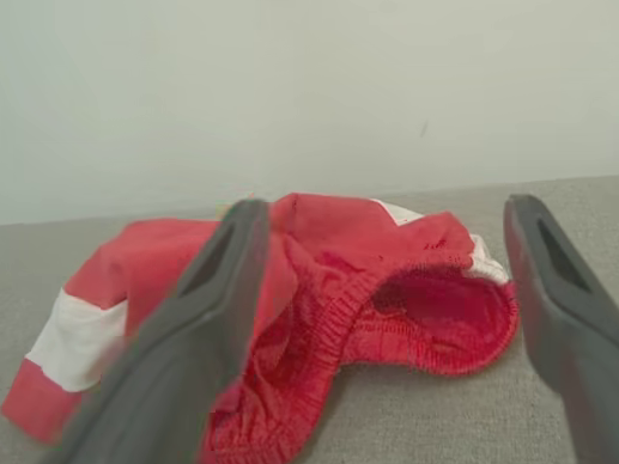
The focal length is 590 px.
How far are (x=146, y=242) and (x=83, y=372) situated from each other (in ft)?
0.20

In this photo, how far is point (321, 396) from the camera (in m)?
0.27

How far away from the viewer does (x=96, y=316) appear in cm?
24.9

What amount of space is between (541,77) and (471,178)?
0.13m

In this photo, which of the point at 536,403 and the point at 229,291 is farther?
the point at 536,403

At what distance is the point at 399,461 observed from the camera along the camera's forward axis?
0.796 feet

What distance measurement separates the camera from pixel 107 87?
0.72 m

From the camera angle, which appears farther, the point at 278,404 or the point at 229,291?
the point at 278,404

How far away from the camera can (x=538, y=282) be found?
0.285 ft

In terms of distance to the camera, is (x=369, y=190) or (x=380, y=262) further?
(x=369, y=190)

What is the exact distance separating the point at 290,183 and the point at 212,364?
2.022 ft

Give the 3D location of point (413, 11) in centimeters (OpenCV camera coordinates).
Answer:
(10.3, -22.1, 56.7)

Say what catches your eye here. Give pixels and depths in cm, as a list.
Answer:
- garment (408, 297): 28.7 cm

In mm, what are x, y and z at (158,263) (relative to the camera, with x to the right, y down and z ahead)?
(-55, 11, 230)

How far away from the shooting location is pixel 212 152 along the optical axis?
714mm

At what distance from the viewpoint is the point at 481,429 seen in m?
0.24

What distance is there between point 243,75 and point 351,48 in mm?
128

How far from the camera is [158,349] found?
0.270ft
